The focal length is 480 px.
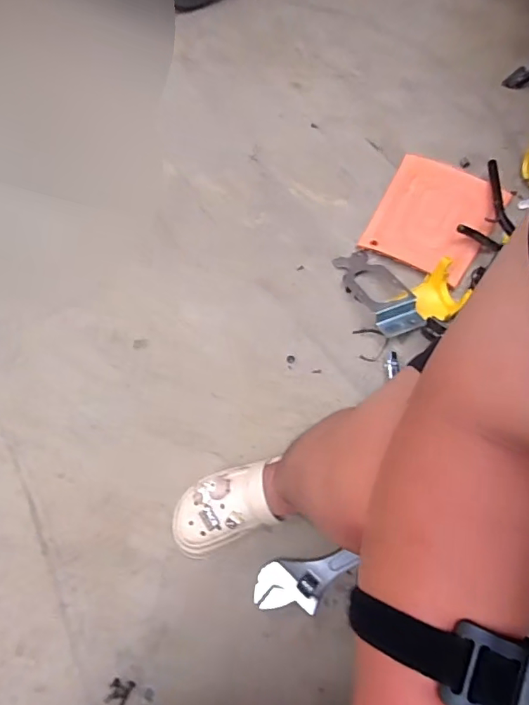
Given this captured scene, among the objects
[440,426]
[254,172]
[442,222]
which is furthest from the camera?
[254,172]

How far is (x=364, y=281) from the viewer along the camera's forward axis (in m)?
1.03

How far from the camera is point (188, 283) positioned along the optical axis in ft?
3.43

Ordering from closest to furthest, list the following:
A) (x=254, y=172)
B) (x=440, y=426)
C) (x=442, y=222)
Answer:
1. (x=440, y=426)
2. (x=442, y=222)
3. (x=254, y=172)

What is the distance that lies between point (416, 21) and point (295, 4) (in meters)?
0.39

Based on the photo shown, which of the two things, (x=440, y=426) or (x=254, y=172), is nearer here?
(x=440, y=426)

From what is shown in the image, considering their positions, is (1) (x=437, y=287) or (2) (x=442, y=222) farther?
(2) (x=442, y=222)

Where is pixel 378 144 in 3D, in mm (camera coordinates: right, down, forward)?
(298, -543, 1254)

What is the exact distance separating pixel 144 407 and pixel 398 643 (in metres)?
0.75

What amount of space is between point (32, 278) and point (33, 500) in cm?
45.3

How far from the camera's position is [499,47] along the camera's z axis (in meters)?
1.43

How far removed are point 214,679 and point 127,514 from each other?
0.28 meters

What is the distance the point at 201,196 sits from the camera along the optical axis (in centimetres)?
115.3

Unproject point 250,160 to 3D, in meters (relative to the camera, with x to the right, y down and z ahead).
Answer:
(-0.035, -0.486, 1.219)

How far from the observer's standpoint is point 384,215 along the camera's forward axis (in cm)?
110.1

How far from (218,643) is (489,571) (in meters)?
0.63

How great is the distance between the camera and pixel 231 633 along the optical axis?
73.6 centimetres

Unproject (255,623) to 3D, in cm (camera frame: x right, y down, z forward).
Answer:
(-1.3, 41.9, 74.3)

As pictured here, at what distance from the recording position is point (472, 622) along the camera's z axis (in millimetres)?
217

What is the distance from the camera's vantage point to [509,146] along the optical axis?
1.25 m

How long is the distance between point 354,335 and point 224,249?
1.172 feet

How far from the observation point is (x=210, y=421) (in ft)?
2.94
